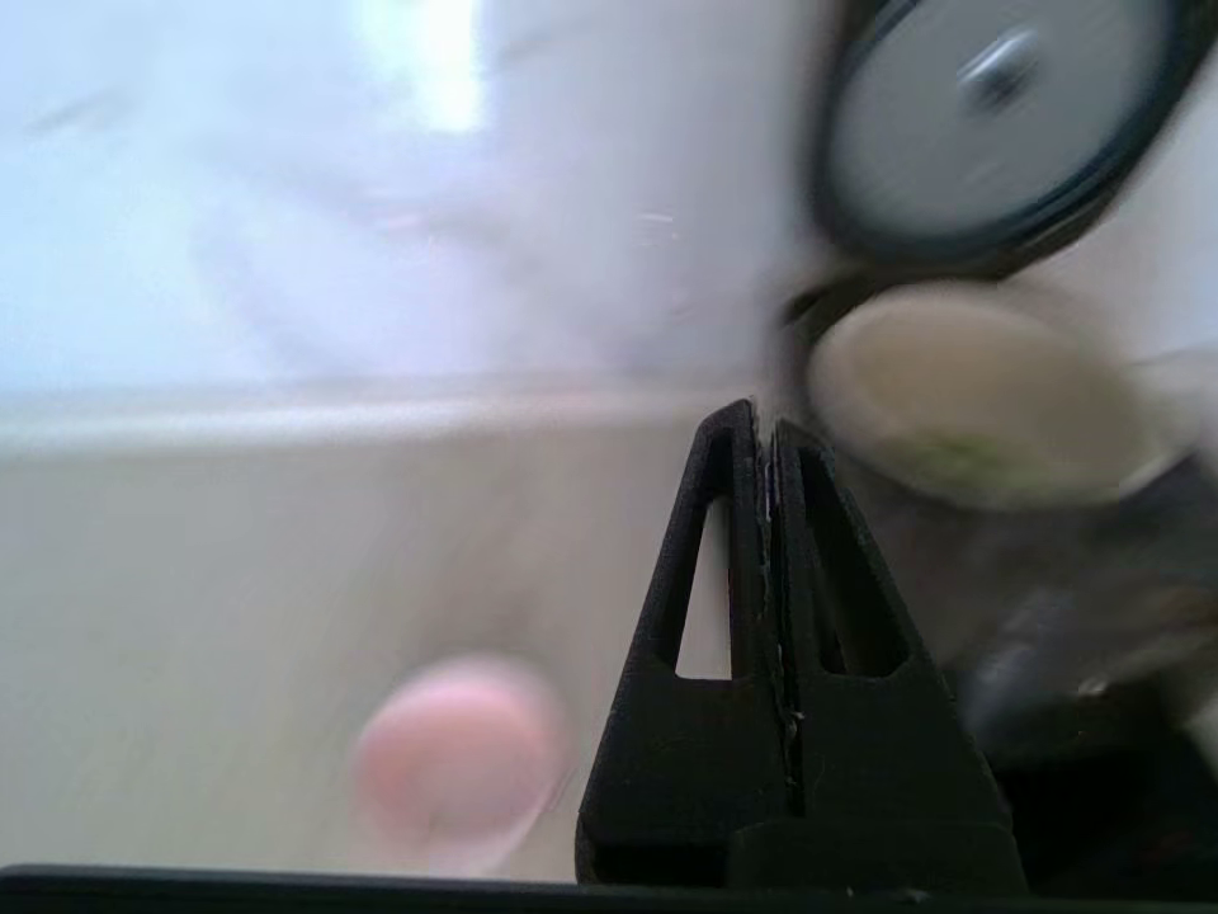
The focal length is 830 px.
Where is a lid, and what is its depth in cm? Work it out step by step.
Pixel: (1002, 99)
Opposite edges: (817, 137), (1153, 137)
Span in the image = 1153 - 817 = 336 px
Actual span ≈ 23.5 cm
Distance = focal length · actual span / span in the image = 830 · 23.5 / 336 = 58.1 cm
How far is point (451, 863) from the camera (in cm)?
45.4
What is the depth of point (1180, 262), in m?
0.786
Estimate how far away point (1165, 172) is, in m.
0.725
